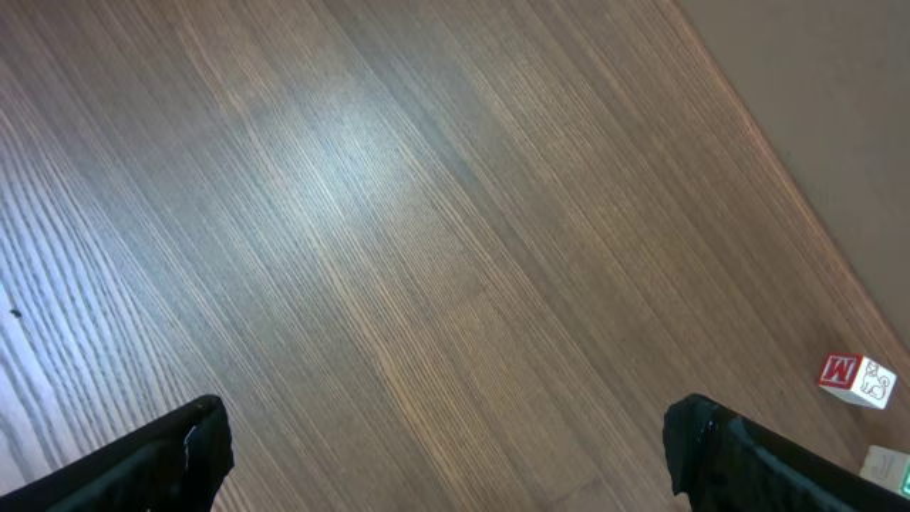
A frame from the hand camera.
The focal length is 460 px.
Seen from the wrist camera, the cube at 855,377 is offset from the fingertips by 0.31 meters right.
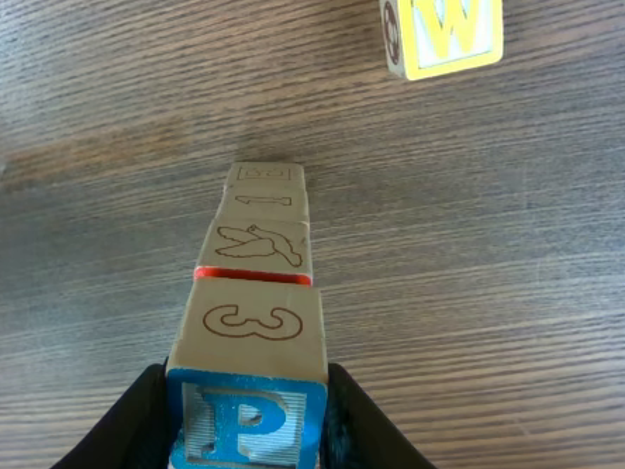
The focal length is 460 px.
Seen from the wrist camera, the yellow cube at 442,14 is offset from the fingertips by 0.06 meters right.
